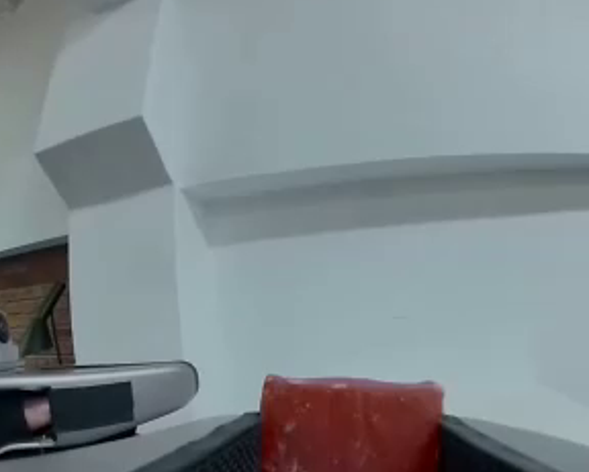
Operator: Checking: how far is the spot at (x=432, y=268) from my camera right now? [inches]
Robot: 34.2
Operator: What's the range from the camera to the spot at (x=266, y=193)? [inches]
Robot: 39.5
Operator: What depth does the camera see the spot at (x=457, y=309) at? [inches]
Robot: 32.7
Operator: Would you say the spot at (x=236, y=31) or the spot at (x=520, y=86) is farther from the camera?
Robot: spot at (x=236, y=31)
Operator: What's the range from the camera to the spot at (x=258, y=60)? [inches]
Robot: 36.8
